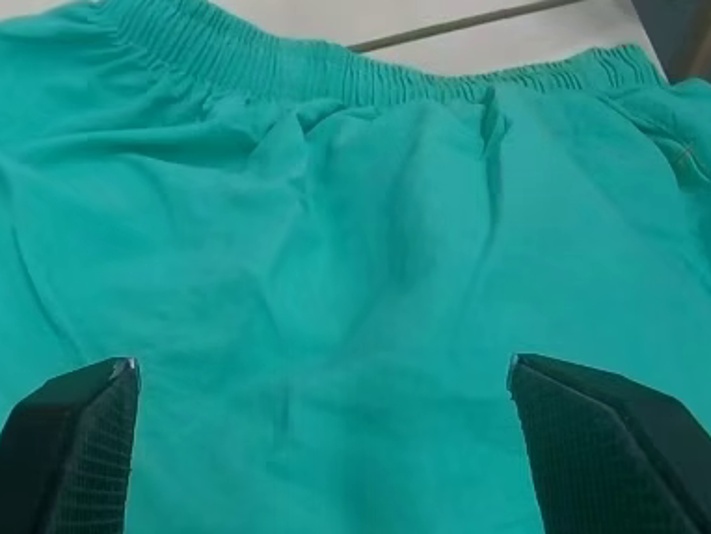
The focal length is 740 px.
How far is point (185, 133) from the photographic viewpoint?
0.244 metres

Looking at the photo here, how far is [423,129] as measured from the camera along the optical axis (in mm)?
240

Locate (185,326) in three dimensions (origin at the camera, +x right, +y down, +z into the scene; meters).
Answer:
(-0.045, 0.016, 0.190)

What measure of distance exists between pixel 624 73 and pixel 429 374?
17.3 cm

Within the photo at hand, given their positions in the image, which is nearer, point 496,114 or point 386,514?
point 386,514

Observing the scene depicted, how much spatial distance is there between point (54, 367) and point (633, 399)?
149mm

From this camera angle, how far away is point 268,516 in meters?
0.152

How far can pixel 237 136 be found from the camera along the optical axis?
0.809ft

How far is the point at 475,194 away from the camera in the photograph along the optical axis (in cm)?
22.5

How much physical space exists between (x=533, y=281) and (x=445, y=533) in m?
0.079

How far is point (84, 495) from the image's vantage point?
0.071 m

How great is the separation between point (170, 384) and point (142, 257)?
4.7 cm

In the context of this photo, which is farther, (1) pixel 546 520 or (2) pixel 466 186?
(2) pixel 466 186

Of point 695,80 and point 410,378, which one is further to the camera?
point 695,80

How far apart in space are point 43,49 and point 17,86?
18 mm

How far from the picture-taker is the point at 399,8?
1.137 ft

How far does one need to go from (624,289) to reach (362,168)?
8.4cm

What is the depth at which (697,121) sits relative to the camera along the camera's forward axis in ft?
0.861

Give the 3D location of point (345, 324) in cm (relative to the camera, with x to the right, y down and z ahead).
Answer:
(-0.3, 1.6, 19.6)

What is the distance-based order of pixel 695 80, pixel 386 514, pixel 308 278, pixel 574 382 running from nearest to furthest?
pixel 574 382 < pixel 386 514 < pixel 308 278 < pixel 695 80

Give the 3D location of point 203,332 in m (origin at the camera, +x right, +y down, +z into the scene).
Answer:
(-0.040, 0.017, 0.189)

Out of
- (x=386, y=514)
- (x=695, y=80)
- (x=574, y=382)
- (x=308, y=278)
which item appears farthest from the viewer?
(x=695, y=80)

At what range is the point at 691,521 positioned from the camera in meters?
0.066
